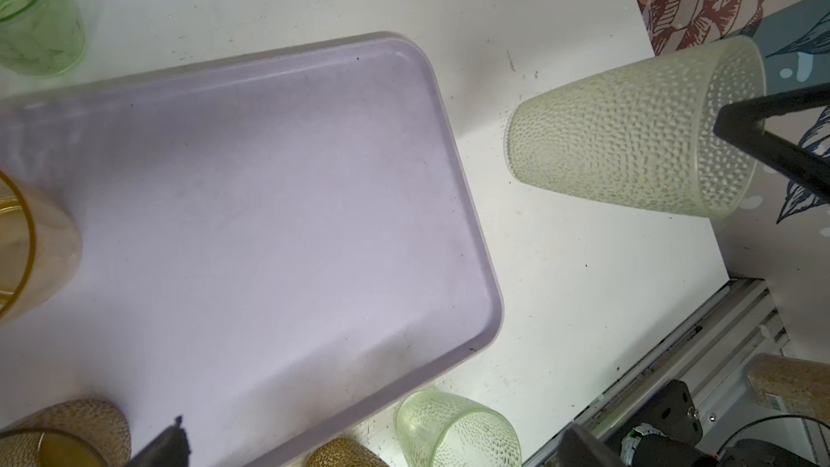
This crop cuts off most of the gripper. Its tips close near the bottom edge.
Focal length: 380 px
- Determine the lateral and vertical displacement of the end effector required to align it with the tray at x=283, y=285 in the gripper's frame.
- 6.5 centimetres to the left / 7.7 centimetres down.
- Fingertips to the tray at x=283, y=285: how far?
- 20.4 centimetres.
